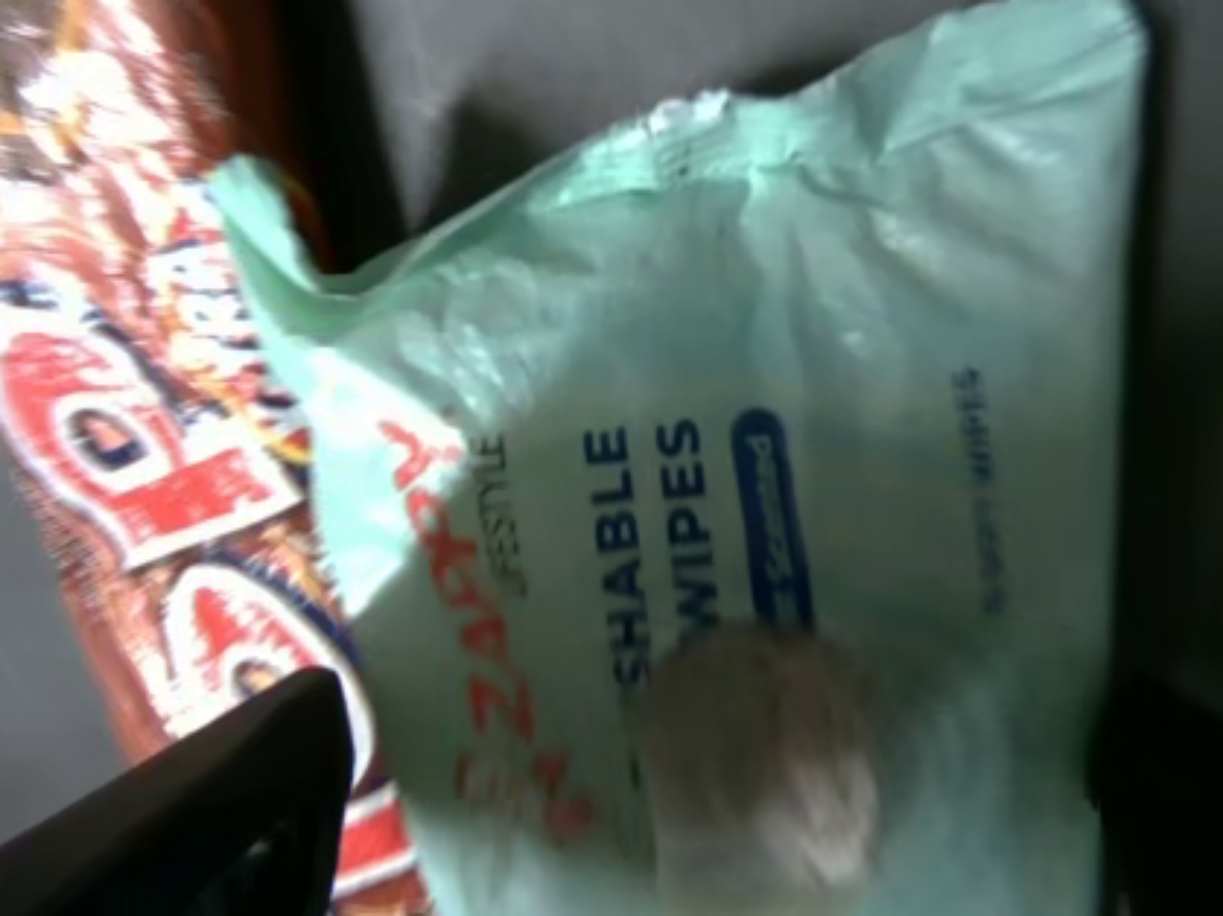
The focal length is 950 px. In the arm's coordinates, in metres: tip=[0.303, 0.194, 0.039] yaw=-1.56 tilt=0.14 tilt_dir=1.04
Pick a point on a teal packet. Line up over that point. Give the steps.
Teal packet: at (713, 392)
Going straight down, the gripper lands at: (706, 727)
Gap right in the picture: about -0.001 m
Gap up in the picture: about 0.036 m
Picture right, in the arm's axes = (cos(yaw), sin(yaw)) = (cos(-1.56), sin(-1.56)) = (0.011, -1.000)
Picture up, in the arm's axes = (-sin(yaw), cos(yaw)) = (1.000, 0.011)
Move = gap right * picture right + gap up * picture up = -0.001 * (0.011, -1.000) + 0.036 * (1.000, 0.011) = (0.036, 0.001) m
Goal = tip + move = (0.303, 0.194) + (0.036, 0.001) = (0.339, 0.195) m
Distance to move = sqrt(0.036^2 + 0.001^2) = 0.036 m
Already lined up (within 0.02 m)? 0.036 >= 0.02, so no
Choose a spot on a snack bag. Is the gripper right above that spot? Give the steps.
Snack bag: at (39, 7)
Going straight down, the gripper lands at: (706, 727)
Gap right in the picture: about -0.062 m
Gap up in the picture: about 0.067 m
Picture right, in the arm's axes = (cos(yaw), sin(yaw)) = (cos(-1.56), sin(-1.56)) = (0.011, -1.000)
Picture up, in the arm's axes = (-sin(yaw), cos(yaw)) = (1.000, 0.011)
Move = gap right * picture right + gap up * picture up = -0.062 * (0.011, -1.000) + 0.067 * (1.000, 0.011) = (0.066, 0.063) m
Goal = tip + move = (0.303, 0.194) + (0.066, 0.063) = (0.369, 0.257) m
Distance to move = sqrt(0.066^2 + 0.063^2) = 0.091 m
Lined up (within 0.02 m)? 0.091 >= 0.02, so no
